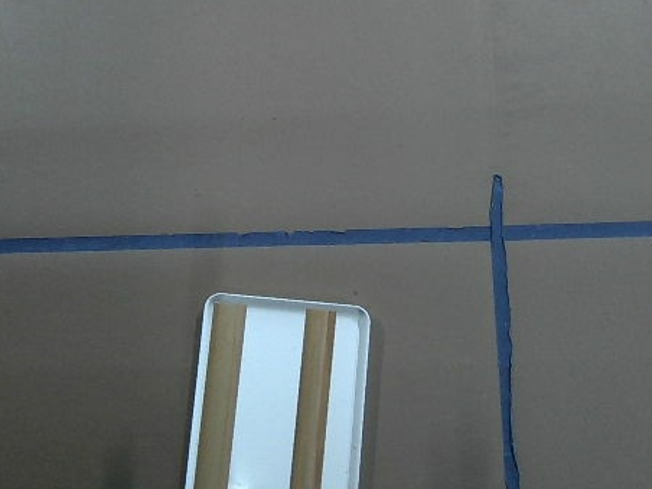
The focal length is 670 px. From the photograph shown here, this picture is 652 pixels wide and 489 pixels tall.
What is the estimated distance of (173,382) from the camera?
0.43 m

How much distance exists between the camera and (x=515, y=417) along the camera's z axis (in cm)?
43.0

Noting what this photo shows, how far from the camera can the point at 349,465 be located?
42.6 centimetres

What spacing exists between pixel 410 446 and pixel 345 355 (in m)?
0.07

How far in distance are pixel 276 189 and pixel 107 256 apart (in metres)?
0.12

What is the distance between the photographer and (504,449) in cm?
42.8

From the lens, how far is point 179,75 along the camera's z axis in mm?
453

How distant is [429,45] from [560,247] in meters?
0.16

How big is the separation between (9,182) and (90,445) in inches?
7.26

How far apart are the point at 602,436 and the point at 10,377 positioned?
37.9cm

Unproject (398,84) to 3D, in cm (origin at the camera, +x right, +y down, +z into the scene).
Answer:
(4.9, -10.7, 44.9)

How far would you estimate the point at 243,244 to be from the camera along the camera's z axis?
1.451 ft

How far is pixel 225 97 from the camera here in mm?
451

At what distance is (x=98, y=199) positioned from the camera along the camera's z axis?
1.464 feet

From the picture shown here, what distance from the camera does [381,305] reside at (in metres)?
0.44

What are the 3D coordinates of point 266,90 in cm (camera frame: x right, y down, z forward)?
(-4.1, -10.5, 45.1)

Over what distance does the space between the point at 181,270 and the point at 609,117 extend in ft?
0.98

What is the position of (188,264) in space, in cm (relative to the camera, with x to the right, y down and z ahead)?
(-9.1, 1.3, 44.2)
